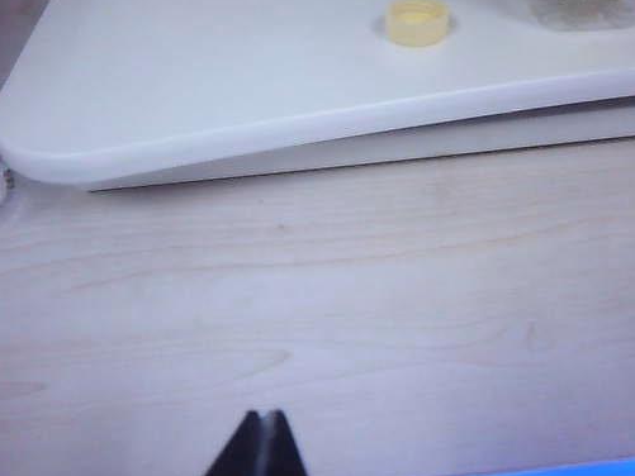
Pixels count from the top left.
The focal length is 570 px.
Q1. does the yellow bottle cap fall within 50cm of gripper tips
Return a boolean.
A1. True

